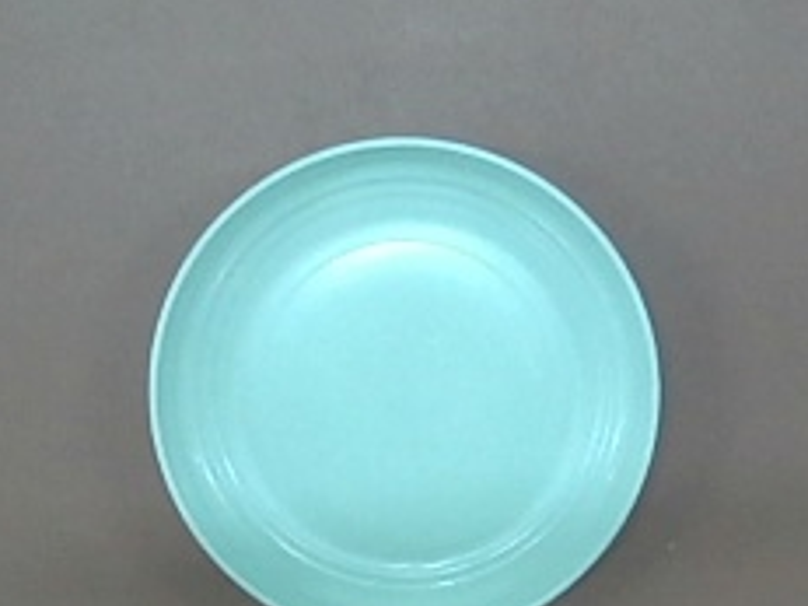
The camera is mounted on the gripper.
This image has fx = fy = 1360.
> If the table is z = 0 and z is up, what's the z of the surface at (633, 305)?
2.5 cm
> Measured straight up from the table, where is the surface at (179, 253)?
0.0 cm
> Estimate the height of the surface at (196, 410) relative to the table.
1.5 cm
